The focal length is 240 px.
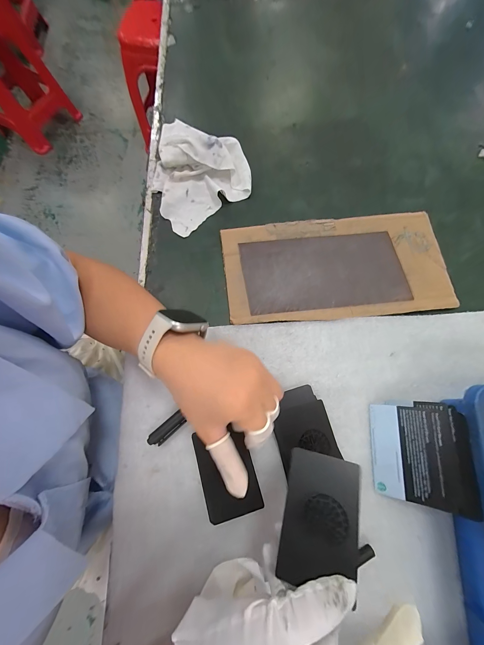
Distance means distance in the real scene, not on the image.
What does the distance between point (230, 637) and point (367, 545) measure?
14.9 cm

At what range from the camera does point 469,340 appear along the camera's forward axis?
0.918 ft

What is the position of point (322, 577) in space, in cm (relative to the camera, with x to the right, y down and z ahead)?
(5.5, 17.4, 16.6)

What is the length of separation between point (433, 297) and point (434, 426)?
0.504 feet

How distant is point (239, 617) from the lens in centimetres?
15.7

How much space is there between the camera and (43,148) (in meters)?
1.232

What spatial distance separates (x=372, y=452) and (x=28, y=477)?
1.008 feet

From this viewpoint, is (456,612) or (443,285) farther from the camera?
(443,285)

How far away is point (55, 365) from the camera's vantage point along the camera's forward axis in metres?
0.225

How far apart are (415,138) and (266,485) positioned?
0.505 m

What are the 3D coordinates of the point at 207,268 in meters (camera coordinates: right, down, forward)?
(-0.045, -0.071, 0.315)

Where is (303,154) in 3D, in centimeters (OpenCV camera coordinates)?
(9.0, -24.5, 35.4)

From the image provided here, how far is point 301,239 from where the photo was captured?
315mm

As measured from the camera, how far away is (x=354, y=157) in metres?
0.348

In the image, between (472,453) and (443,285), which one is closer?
(472,453)

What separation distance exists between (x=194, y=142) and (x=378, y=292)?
0.309 m

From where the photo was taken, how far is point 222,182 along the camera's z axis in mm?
349

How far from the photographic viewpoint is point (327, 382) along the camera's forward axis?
0.907 ft

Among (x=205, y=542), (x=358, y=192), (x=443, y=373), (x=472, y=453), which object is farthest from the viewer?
(x=358, y=192)

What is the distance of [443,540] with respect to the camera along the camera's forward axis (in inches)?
9.09

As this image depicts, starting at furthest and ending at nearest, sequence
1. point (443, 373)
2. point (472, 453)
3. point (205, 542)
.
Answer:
point (443, 373) → point (205, 542) → point (472, 453)

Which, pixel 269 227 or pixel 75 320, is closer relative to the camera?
pixel 75 320

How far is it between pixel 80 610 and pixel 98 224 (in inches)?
55.72
